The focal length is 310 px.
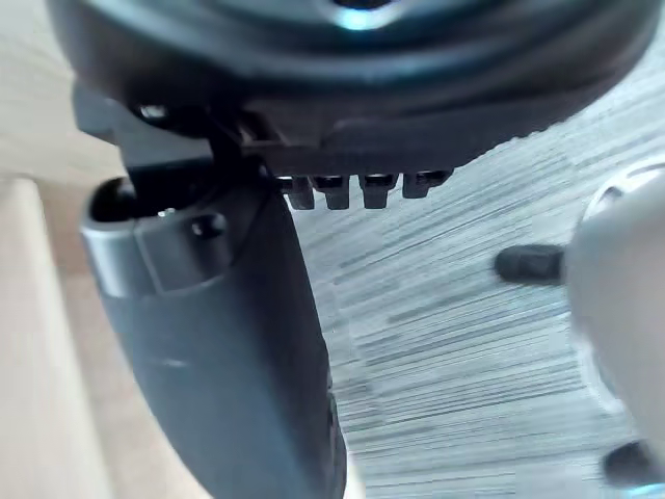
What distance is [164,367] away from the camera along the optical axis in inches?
2.19

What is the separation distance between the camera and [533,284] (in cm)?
52.7

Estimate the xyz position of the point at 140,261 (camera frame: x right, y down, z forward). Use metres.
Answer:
(-0.031, 0.001, 0.048)

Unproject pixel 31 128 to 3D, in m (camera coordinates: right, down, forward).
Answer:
(-0.325, -0.132, 0.326)

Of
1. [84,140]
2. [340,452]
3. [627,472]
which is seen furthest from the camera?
[627,472]

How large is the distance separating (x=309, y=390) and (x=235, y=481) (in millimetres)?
26

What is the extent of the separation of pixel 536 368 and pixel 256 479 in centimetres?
59.1

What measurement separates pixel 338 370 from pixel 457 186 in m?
0.459

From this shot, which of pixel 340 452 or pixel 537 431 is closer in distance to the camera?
pixel 340 452

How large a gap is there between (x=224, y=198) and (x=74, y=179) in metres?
0.483

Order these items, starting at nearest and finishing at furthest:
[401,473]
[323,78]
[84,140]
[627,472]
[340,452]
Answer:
[323,78]
[340,452]
[84,140]
[627,472]
[401,473]

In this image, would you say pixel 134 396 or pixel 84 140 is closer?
pixel 84 140

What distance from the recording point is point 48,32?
0.873 ft

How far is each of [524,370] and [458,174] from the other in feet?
1.188

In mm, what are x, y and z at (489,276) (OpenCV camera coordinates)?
(268, 41, 559)

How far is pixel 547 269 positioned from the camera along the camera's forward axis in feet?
1.643

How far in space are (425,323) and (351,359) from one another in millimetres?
183

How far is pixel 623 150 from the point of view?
477mm

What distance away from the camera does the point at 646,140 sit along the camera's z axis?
1.524 feet

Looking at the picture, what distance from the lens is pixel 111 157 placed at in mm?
405

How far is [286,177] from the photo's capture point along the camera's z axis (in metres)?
0.082

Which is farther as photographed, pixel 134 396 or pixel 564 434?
pixel 134 396

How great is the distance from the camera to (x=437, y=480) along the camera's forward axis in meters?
0.599
